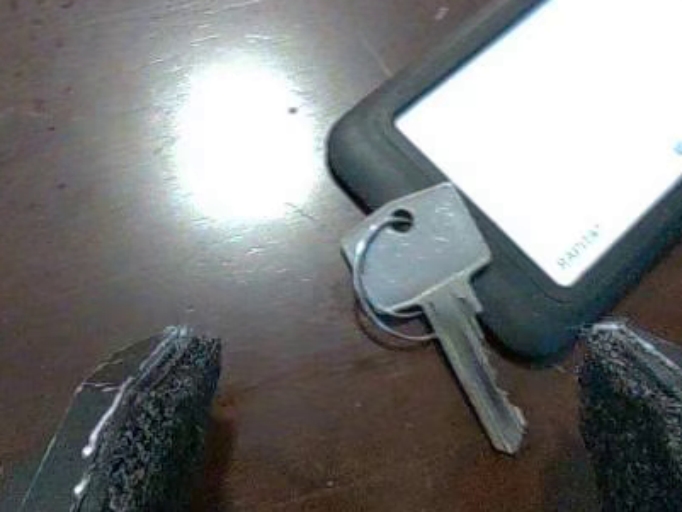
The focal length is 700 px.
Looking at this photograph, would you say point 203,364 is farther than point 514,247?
No

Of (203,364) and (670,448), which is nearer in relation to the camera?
(670,448)

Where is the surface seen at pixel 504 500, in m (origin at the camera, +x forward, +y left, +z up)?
(0.122, -0.029, -0.043)

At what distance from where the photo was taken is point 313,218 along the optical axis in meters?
0.141

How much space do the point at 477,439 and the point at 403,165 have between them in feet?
0.176

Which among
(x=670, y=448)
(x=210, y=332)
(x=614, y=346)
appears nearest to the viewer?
(x=670, y=448)

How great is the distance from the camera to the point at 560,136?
142 millimetres

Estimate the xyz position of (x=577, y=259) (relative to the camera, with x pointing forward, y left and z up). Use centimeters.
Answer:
(13.2, -4.4, -0.1)

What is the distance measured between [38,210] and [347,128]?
65mm

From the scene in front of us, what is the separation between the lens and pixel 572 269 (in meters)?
0.131

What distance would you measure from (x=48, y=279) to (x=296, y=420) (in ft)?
0.183

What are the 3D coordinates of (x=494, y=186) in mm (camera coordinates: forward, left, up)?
(136, -30, 14)

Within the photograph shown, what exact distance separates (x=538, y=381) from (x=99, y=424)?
83 mm

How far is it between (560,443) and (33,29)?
5.56 inches

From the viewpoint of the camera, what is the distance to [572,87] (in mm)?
146

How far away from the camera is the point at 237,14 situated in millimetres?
159

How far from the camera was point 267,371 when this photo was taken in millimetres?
130

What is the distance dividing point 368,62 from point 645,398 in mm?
98

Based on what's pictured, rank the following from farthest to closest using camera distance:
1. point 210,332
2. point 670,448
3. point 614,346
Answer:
point 210,332 → point 614,346 → point 670,448

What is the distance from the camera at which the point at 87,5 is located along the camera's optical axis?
158 millimetres

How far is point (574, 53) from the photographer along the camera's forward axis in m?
0.149

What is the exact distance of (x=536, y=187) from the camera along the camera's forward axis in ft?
0.449

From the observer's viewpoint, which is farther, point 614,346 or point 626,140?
point 626,140
